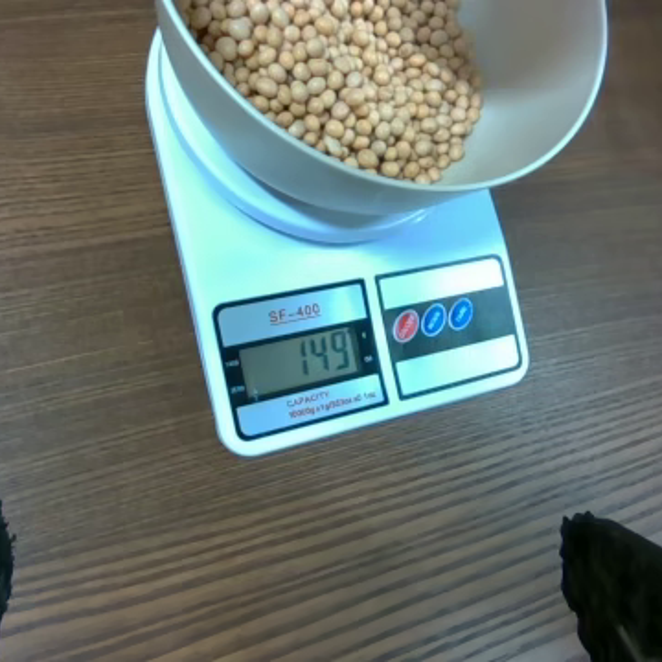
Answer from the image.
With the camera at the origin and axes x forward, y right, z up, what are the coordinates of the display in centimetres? (24.6, -0.5, -1.3)
